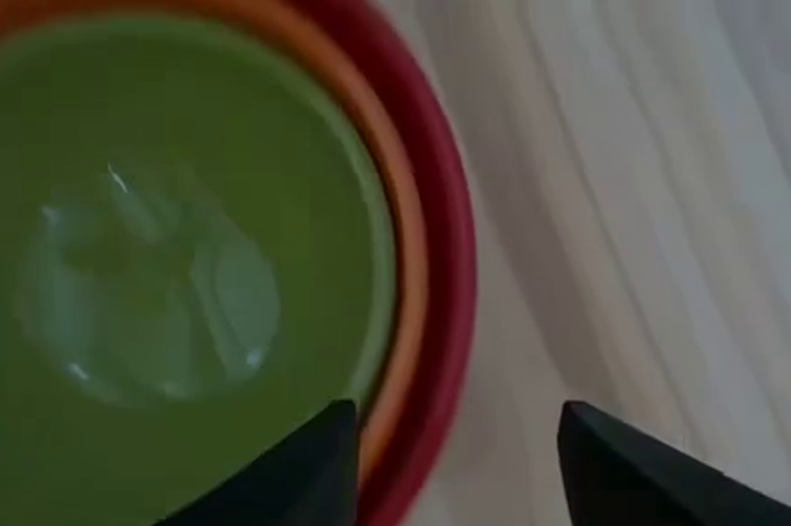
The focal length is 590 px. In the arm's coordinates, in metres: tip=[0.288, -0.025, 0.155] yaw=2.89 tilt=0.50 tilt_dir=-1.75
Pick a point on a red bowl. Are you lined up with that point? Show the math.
Red bowl: pixel (357, 27)
Going straight down, the gripper lands at: (443, 421)
Error right in the image ≈ -0.025 m
Error up in the image ≈ 0.123 m
Image right, in the arm's axes = (cos(yaw), sin(yaw)) = (cos(2.89), sin(2.89)) = (-0.969, 0.249)
Image up, in the arm's axes = (-sin(yaw), cos(yaw)) = (-0.249, -0.969)
Move = error right * image right + error up * image up = -0.025 * (-0.969, 0.249) + 0.123 * (-0.249, -0.969) = (-0.006, -0.125) m
Target = tip + move = (0.288, -0.025) + (-0.006, -0.125) = (0.282, -0.150) m
Length of the move = sqrt((-0.006)^2 + (-0.125)^2) = 0.125 m
Lined up (within 0.02 m)? 0.125 >= 0.02, so no
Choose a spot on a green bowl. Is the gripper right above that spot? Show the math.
Green bowl: pixel (114, 278)
Going straight down, the gripper lands at: (443, 421)
Error right in the image ≈ -0.131 m
Error up in the image ≈ 0.056 m
Image right, in the arm's axes = (cos(yaw), sin(yaw)) = (cos(2.89), sin(2.89)) = (-0.969, 0.249)
Image up, in the arm's axes = (-sin(yaw), cos(yaw)) = (-0.249, -0.969)
Move = error right * image right + error up * image up = -0.131 * (-0.969, 0.249) + 0.056 * (-0.249, -0.969) = (0.113, -0.087) m
Target = tip + move = (0.288, -0.025) + (0.113, -0.087) = (0.401, -0.112) m
Length of the move = sqrt(0.113^2 + (-0.087)^2) = 0.143 m
Lined up (within 0.02 m)? 0.143 >= 0.02, so no
